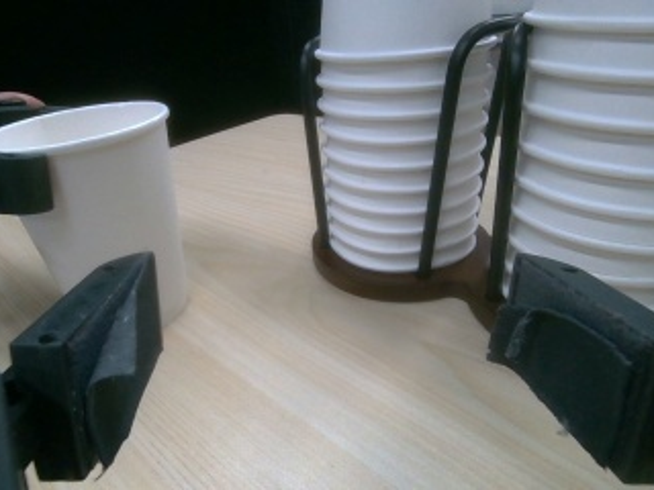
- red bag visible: no
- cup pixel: (111, 192)
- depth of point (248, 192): 39.5 cm
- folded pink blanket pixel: not visible
